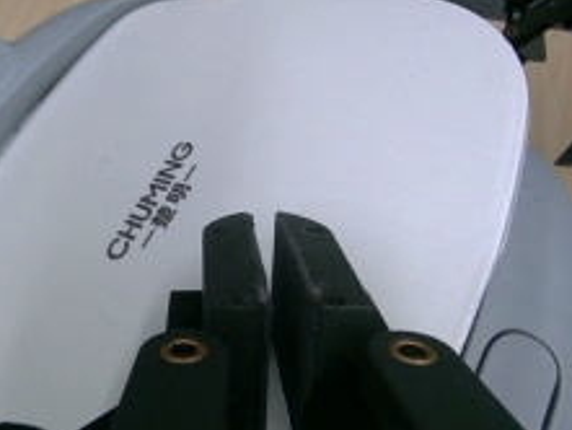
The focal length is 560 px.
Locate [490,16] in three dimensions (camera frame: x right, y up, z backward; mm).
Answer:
(491, 483, -1449)

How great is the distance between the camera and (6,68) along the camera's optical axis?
0.582 ft

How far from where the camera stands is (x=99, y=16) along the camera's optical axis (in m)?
0.19

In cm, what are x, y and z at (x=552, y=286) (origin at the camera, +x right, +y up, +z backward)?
(7.1, -1.9, -16.2)

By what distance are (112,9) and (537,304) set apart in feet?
0.54

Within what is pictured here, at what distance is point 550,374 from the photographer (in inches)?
6.00

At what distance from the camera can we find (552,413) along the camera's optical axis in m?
0.15

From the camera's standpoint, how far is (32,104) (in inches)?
6.96

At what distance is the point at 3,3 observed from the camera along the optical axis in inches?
20.53

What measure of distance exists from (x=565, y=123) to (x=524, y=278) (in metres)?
0.38

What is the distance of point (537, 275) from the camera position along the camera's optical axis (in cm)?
16.2

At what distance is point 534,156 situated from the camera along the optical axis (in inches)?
7.17

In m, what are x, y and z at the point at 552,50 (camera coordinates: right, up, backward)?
(0.228, 0.143, -0.522)

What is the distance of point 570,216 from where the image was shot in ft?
0.57
